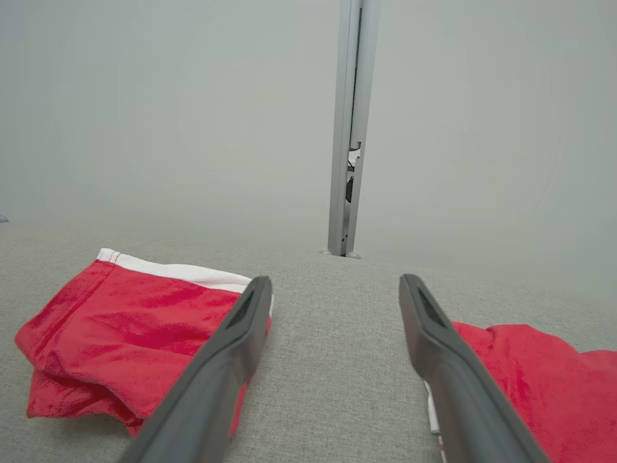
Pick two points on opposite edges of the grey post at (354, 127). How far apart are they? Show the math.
Actual size: about 5.5 cm
Edges: (334, 126), (367, 129)
Size in pixels = sqrt((367 - 334)^2 + (129 - 126)^2) = 33 px
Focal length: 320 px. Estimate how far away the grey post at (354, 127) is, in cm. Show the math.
Distance = focal length * actual size / size in pixels = 320 * 5.5 / 33 = 53.3 cm
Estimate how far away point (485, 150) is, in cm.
52.0
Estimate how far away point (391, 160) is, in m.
0.547
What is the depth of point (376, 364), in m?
0.268
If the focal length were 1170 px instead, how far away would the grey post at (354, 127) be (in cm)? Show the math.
Distance = focal length * actual size / size in pixels = 1170 * 5.5 / 33 = 195.0 cm
